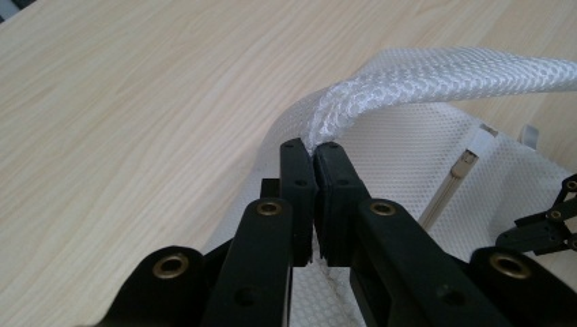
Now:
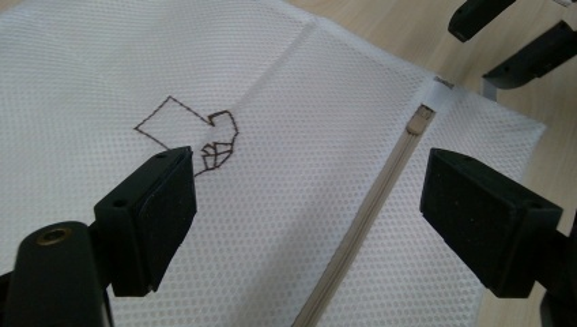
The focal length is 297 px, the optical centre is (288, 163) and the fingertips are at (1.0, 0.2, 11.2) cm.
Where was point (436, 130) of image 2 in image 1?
[476, 173]
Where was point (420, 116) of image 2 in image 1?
[464, 161]
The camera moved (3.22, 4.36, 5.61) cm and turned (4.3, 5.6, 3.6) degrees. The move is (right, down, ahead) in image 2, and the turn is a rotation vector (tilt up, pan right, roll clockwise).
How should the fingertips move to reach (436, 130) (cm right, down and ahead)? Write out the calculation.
In image 1: (476, 173)
Lens distortion: small
With the camera's turn undone = (476, 173) rotated by (-4.3, -5.6, -3.6) degrees = (439, 184)
Shift in y = 184 - 130 = 54 px
Pixels from centre = 184 - 163 = 21 px
Depth = (focal length · move down - pixels from centre · move ahead) / shift = (297 · 4.36 - 21 · 5.61) / 54 = (1294.92 - 117.81) / 54 = 1177.11 / 54 = 21.8 cm
Right of the camera = (x - centre x) · depth / focal length = (436 - 288) · 21.8 / 297 = 10.9 cm
Down from the camera = (y - centre y) · depth / focal length = (130 - 163) · 21.8 / 297 = -2.4 cm
Offset = (right, down, depth) - fingertips = (10.9, -2.4, 21.8) - (1.0, 0.2, 11.2) = (9.9, -2.6, 10.6) cm
Is that point where the fingertips would close? no
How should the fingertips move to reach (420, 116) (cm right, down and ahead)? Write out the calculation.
In image 1: (464, 161)
Lens distortion: small
With the camera's turn undone = (464, 161) rotated by (-4.3, -5.6, -3.6) degrees = (427, 173)
Shift in y = 173 - 116 = 57 px
Pixels from centre = 173 - 163 = 10 px
Depth = (focal length · move down - pixels from centre · move ahead) / shift = (297 · 4.36 - 10 · 5.61) / 57 = (1294.92 - 56.1) / 57 = 1238.82 / 57 = 21.7 cm
Right of the camera = (x - centre x) · depth / focal length = (420 - 288) · 21.7 / 297 = 9.6 cm
Down from the camera = (y - centre y) · depth / focal length = (116 - 163) · 21.7 / 297 = -3.4 cm
Offset = (right, down, depth) - fingertips = (9.6, -3.4, 21.7) - (1.0, 0.2, 11.2) = (8.6, -3.6, 10.5) cm
Is that point where the fingertips would close? no
